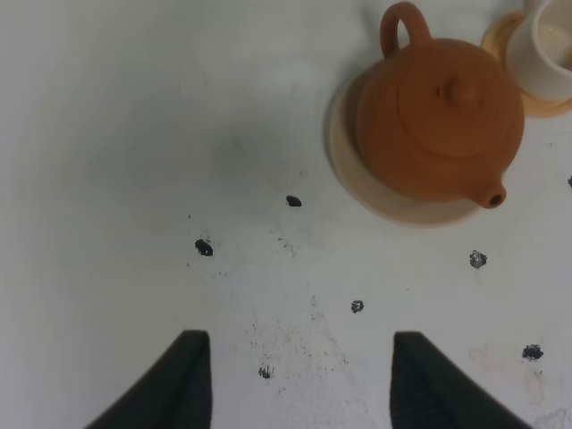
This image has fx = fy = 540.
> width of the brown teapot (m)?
0.09 m
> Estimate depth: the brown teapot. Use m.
0.27 m
